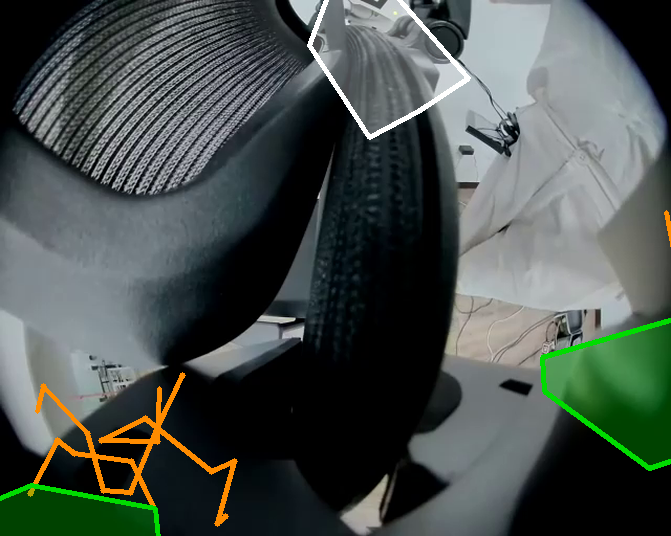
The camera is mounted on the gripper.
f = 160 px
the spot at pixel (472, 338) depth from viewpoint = 0.75 m
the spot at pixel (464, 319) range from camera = 0.79 m
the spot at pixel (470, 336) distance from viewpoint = 0.75 m
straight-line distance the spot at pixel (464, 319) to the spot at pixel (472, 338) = 0.14 m
